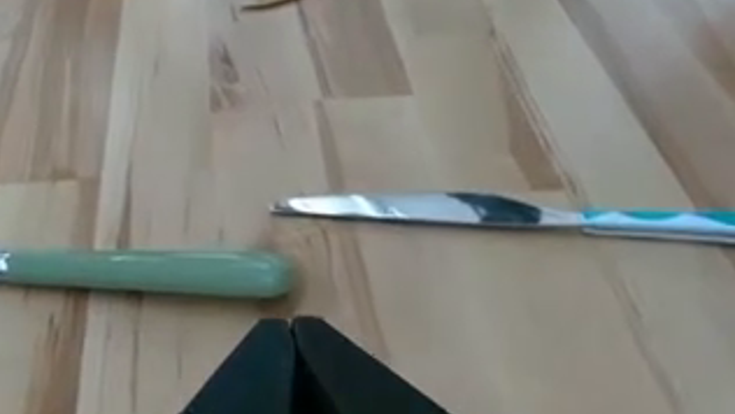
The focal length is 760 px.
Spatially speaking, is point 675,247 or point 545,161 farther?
point 545,161

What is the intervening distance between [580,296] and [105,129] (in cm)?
19.4

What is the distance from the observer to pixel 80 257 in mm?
246

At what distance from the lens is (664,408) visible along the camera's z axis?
23.7 centimetres

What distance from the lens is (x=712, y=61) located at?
1.207ft

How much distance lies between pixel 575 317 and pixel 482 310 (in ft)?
0.096

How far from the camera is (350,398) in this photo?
0.258ft

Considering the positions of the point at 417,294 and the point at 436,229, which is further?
the point at 436,229

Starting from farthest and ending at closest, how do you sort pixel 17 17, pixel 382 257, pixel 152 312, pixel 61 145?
pixel 17 17 → pixel 61 145 → pixel 382 257 → pixel 152 312

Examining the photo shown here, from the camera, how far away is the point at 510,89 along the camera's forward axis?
0.344m

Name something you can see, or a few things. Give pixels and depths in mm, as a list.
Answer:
- teal-patterned knife (643, 226): 285 mm
- green-handled knife (3, 266): 243 mm

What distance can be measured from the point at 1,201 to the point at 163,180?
0.064m

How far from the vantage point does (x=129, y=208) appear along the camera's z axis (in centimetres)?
27.5

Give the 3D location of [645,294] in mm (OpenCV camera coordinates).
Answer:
(89, 29, 267)

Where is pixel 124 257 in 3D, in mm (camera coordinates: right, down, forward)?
(-82, 17, 246)

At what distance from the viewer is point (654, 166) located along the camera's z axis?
31.4 centimetres

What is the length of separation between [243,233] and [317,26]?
140 mm

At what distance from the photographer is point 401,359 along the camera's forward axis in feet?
0.786
